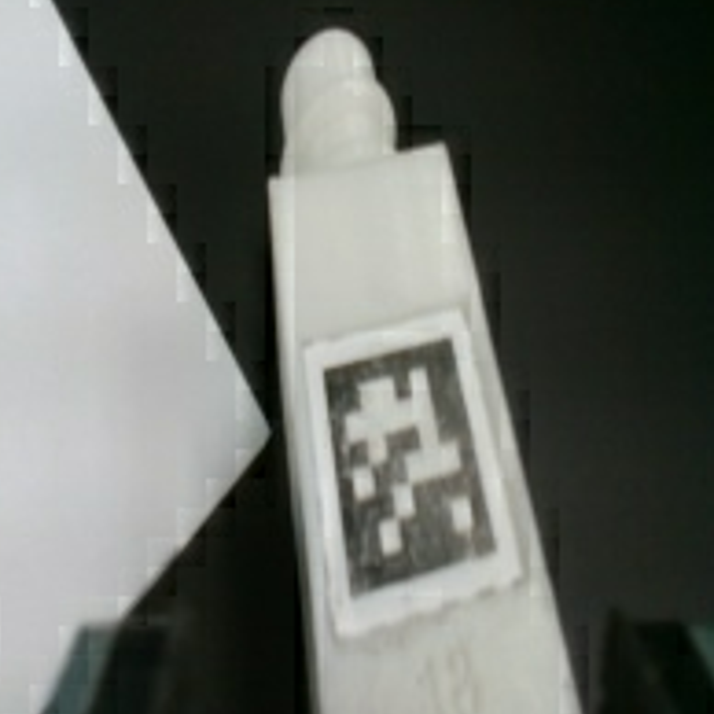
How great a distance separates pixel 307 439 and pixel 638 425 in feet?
0.246

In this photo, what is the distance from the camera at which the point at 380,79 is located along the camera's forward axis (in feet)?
0.483

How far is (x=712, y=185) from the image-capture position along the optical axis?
0.141 meters

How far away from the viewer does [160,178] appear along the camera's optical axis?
132 mm

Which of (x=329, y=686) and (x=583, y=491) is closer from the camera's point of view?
(x=329, y=686)

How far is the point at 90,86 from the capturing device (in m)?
0.139

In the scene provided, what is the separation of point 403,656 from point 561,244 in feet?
0.272

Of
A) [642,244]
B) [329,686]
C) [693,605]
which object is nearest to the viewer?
[329,686]

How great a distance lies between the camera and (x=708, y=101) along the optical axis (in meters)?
0.151

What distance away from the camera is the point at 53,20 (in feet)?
0.479

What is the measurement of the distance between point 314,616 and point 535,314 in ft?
0.240

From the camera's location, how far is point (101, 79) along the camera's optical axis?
0.141 m

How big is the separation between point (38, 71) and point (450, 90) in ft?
0.329

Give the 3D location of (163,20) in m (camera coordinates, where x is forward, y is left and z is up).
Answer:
(0.149, 0.049, 0.048)

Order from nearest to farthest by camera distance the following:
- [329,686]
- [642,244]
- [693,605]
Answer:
[329,686], [693,605], [642,244]

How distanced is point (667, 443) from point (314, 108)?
0.261 ft

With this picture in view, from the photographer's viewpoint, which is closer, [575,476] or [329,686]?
[329,686]

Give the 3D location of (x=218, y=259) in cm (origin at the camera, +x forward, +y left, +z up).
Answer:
(12.6, 3.0, 1.2)

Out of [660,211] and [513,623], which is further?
[660,211]

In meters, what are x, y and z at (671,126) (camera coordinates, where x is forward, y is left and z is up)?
(0.147, -0.080, 0.033)

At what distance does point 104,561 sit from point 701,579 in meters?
0.108

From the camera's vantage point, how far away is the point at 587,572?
10.7 cm

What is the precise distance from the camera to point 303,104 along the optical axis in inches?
4.30
